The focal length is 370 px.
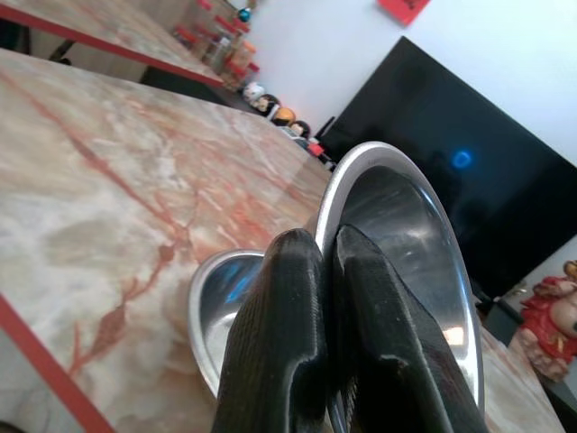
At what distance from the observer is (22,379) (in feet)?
0.604

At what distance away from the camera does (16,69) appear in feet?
1.317

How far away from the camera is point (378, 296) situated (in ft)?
0.213

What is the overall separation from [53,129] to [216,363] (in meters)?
0.284

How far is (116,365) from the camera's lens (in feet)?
0.688

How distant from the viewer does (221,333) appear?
269 mm

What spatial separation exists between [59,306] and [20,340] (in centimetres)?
2.6

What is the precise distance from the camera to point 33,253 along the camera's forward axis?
0.772 ft

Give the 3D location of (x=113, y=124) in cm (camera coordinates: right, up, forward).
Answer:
(-21.5, 11.4, 44.0)

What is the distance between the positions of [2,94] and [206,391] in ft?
1.126

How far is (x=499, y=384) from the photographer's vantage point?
1.809 feet

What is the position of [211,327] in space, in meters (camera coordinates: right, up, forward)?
(-0.057, -0.080, 0.262)

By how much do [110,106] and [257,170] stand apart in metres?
0.251

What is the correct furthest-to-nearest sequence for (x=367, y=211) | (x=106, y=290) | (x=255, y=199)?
(x=255, y=199) → (x=106, y=290) → (x=367, y=211)

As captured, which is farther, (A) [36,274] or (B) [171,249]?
(B) [171,249]

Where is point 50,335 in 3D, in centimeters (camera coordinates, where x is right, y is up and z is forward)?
(-13.3, -6.5, 20.1)

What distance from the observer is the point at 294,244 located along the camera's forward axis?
0.078 metres

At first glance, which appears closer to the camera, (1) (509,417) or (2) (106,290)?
(2) (106,290)

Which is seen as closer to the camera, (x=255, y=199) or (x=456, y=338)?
(x=456, y=338)

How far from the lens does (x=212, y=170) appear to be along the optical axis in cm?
51.3

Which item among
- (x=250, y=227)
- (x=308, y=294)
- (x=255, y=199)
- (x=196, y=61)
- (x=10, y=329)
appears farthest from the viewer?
(x=196, y=61)

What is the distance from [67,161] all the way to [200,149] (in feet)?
0.767

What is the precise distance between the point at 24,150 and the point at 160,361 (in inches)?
8.75
